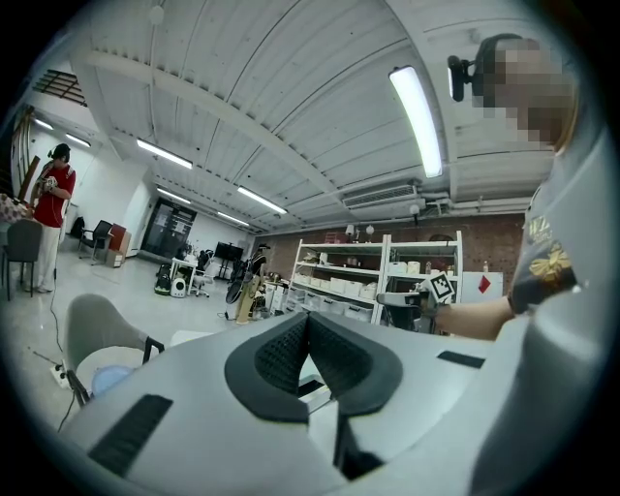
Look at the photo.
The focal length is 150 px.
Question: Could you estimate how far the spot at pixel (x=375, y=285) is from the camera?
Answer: 6.9 feet

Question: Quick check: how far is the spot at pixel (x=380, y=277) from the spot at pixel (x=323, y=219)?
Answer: 8.8 feet

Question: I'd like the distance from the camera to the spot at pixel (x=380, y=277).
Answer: 6.6 feet

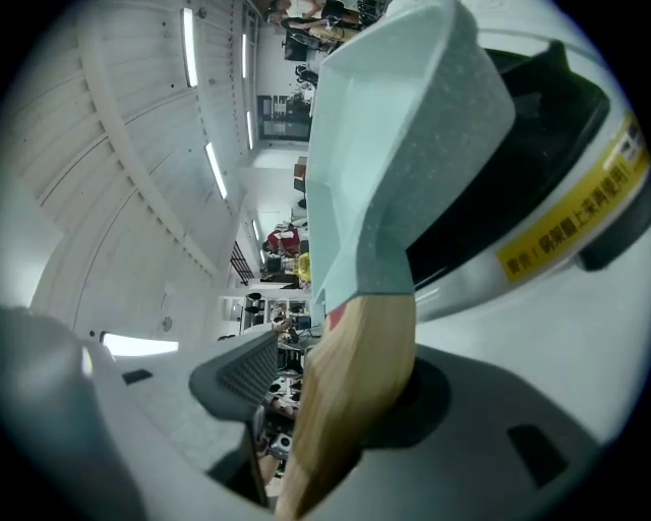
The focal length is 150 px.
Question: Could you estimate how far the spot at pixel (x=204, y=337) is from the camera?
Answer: 9.1 feet

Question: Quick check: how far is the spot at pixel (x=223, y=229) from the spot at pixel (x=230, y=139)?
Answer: 8.8 feet

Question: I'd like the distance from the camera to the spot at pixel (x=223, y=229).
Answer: 13.0 feet

